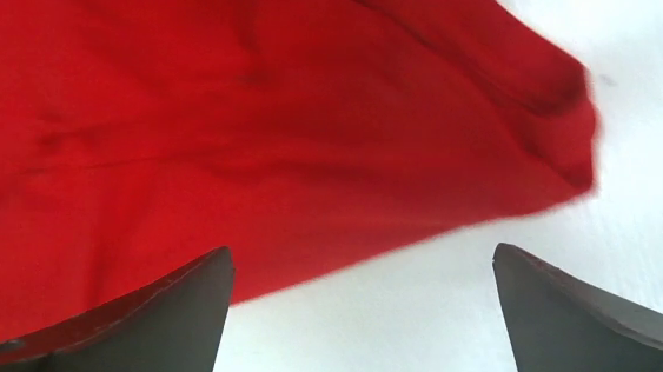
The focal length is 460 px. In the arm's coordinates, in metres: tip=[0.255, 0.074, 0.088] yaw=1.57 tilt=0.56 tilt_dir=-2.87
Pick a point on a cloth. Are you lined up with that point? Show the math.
Cloth: pixel (212, 80)
Spot straight below the gripper: (390, 187)
Gap right in the picture: about -0.081 m
Gap up in the picture: about 0.049 m
Picture right, in the arm's axes = (cos(yaw), sin(yaw)) = (cos(1.57), sin(1.57)) = (0.001, 1.000)
Picture up, in the arm's axes = (-sin(yaw), cos(yaw)) = (-1.000, 0.001)
Move = gap right * picture right + gap up * picture up = -0.081 * (0.001, 1.000) + 0.049 * (-1.000, 0.001) = (-0.049, -0.081) m
Target = tip + move = (0.255, 0.074) + (-0.049, -0.081) = (0.206, -0.007) m
Distance to move = sqrt((-0.049)^2 + (-0.081)^2) = 0.095 m
Lined up (within 0.02 m)? 0.095 >= 0.02, so no
